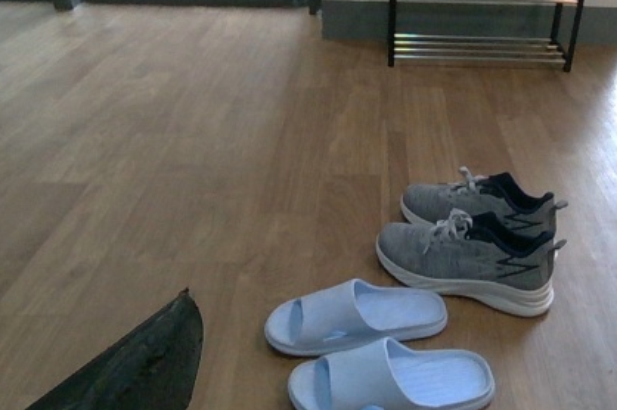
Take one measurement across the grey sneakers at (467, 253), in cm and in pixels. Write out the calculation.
Physical span ≈ 23.3 cm
Edge pixels: (382, 230), (552, 277)
Span in the image = √((552 − 382)² + (277 − 230)²) = 176 px
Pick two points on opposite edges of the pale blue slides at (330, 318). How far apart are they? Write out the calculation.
Physical span ≈ 21.9 cm
Edge pixels: (265, 329), (441, 300)
Span in the image = √((441 − 265)² + (329 − 300)²) = 178 px
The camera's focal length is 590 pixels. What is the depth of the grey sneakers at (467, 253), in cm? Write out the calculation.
Distance from the camera = focal length × physical span ÷ span in the image = 590 × 23.3 ÷ 176 = 78.1 cm
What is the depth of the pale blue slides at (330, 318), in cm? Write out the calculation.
Distance from the camera = focal length × physical span ÷ span in the image = 590 × 21.9 ÷ 178 = 72.6 cm
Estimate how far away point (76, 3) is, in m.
1.920
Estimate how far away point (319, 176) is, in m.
1.042
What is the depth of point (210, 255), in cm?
84.5
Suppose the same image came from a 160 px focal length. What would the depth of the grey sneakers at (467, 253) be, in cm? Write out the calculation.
Distance from the camera = focal length × physical span ÷ span in the image = 160 × 23.3 ÷ 176 = 21.2 cm
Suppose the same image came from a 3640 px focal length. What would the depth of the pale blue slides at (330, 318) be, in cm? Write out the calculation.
Distance from the camera = focal length × physical span ÷ span in the image = 3640 × 21.9 ÷ 178 = 447.8 cm
